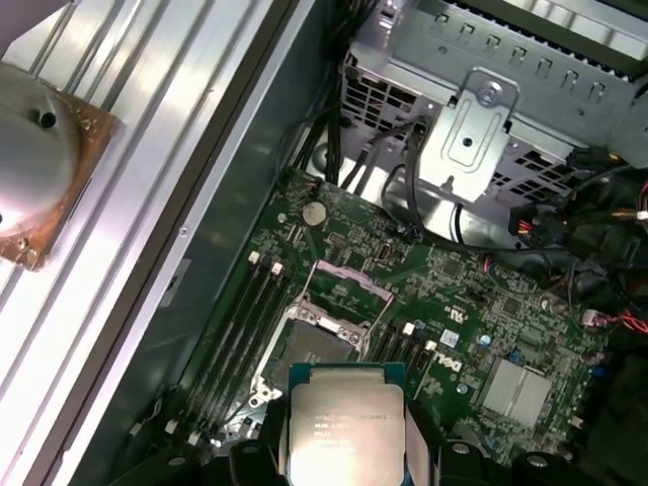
Prompt: I want the one farther from the camera, the cpu @ 344,430 or the spot at pixel 484,205.
Response: spot at pixel 484,205

Prompt: Estimate the true distance between the spot at pixel 189,302 and the spot at pixel 484,205. Answer in cm. Number only.
Response: 25.8

Prompt: For the spot at pixel 330,176 and the spot at pixel 189,302, how much farther from the camera is the first (cm)? Number only.
Response: 8.4

